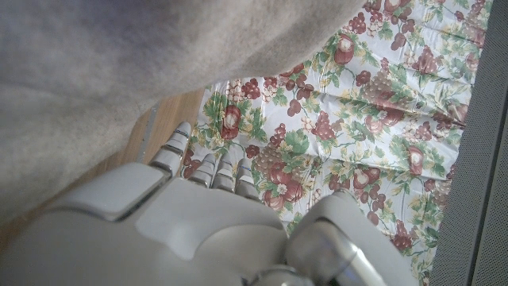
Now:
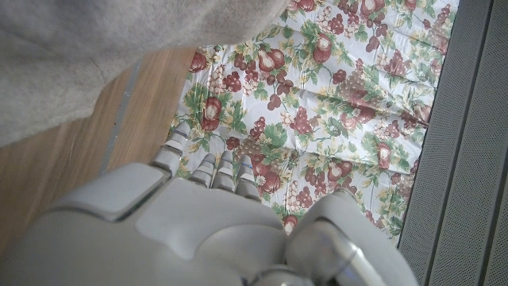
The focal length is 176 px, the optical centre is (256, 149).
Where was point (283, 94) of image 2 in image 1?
[303, 99]
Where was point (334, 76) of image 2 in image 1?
[357, 78]
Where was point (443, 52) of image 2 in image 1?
[480, 45]
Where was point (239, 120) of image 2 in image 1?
[259, 127]
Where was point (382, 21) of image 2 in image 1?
[409, 17]
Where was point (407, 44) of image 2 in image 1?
[438, 38]
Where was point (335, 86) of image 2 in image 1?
[358, 88]
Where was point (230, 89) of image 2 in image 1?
[249, 96]
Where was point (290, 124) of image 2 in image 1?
[312, 130]
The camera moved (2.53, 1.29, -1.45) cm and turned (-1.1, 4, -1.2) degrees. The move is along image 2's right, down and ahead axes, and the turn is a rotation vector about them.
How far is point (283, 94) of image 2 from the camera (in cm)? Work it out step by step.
In image 1: (303, 99)
Lens distortion: small
Corrected for the turn = (303, 99) rotated by (1.1, -4, 1.2) degrees = (291, 97)
Shift in x = 291 - 283 = 8 px, too small to triangulate
Depth by eye ≈ 59.0 cm
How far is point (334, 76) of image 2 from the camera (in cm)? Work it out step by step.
In image 1: (357, 78)
Lens distortion: small, but non-square pixels can throw off triangulation
Depth by eye ≈ 59.7 cm
